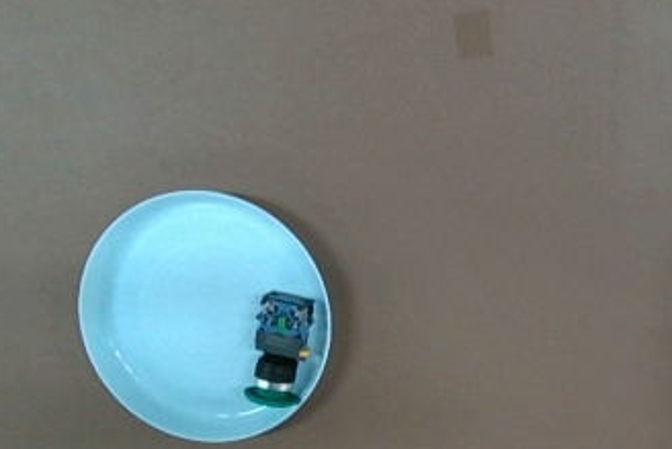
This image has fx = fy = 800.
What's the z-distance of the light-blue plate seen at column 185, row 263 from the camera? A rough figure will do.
It's about 58cm away.

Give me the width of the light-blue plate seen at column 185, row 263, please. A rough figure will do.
Just about 19cm.

